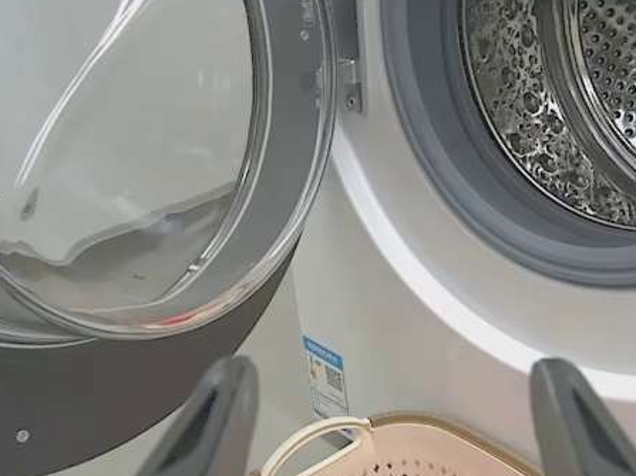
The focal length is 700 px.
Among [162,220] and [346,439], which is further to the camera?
[346,439]

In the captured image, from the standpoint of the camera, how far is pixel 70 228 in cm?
37.6

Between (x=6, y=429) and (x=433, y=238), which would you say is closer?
(x=6, y=429)

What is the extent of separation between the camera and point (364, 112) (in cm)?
56.1

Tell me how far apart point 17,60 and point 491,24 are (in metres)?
0.292

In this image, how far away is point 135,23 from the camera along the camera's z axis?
1.306 ft

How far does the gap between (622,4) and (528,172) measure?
0.395 ft

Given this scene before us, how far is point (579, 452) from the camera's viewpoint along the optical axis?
0.091 metres

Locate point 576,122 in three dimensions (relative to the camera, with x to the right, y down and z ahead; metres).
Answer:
(0.167, -0.074, 0.467)

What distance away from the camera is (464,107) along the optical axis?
20.64 inches

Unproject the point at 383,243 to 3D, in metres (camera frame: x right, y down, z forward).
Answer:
(0.051, 0.005, 0.567)

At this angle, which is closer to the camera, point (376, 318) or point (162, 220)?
point (162, 220)

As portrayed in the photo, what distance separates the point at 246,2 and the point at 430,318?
0.874ft

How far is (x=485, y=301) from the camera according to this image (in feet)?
1.763

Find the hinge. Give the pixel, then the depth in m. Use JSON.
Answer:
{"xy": [345, 19], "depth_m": 0.535}

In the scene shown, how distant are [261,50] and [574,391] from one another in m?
0.378

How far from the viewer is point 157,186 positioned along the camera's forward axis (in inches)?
16.26

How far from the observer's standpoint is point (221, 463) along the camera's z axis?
93 millimetres
